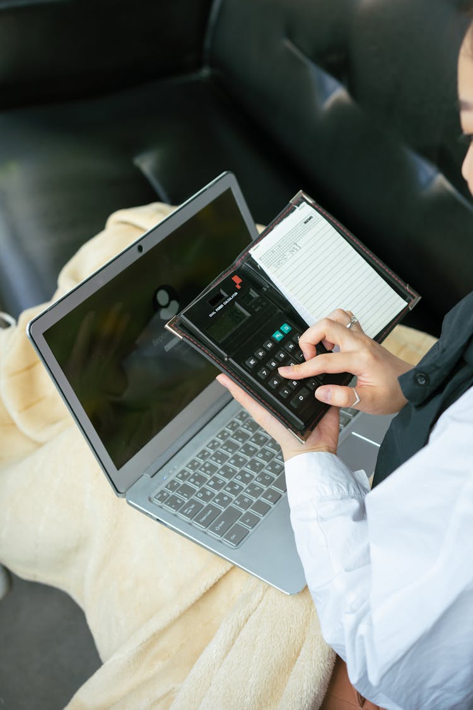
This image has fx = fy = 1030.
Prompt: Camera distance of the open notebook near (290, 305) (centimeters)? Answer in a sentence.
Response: The depth is 103.0 centimeters.

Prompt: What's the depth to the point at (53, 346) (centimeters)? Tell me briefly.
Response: Approximately 98.2 centimeters.

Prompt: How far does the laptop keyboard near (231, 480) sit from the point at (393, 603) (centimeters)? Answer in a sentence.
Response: It comes to 30.5 centimeters.

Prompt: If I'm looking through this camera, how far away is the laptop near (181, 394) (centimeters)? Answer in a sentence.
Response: The depth is 111.9 centimeters.

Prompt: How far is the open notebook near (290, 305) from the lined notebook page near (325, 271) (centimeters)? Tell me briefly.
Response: Best guess: 5.2 centimeters.

